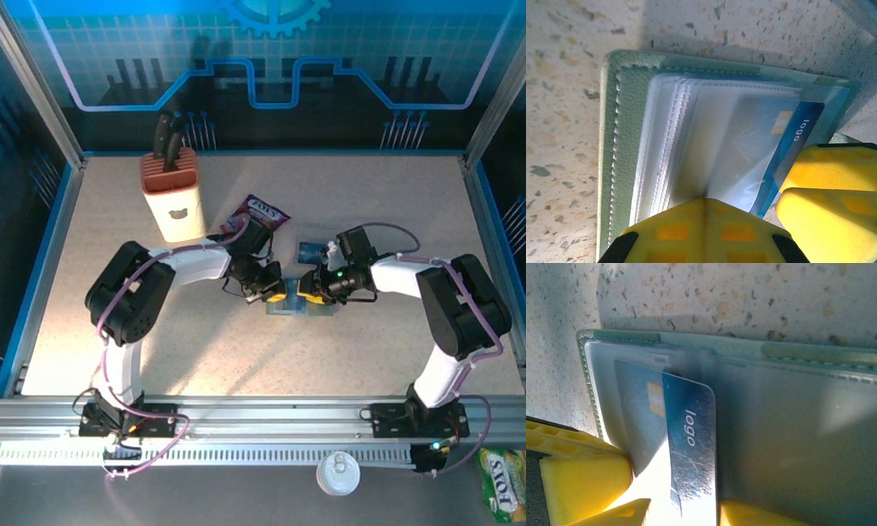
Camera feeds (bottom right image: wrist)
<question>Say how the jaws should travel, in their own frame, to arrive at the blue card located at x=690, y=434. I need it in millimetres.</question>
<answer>2 millimeters right, 25 millimeters up, 9 millimeters forward</answer>
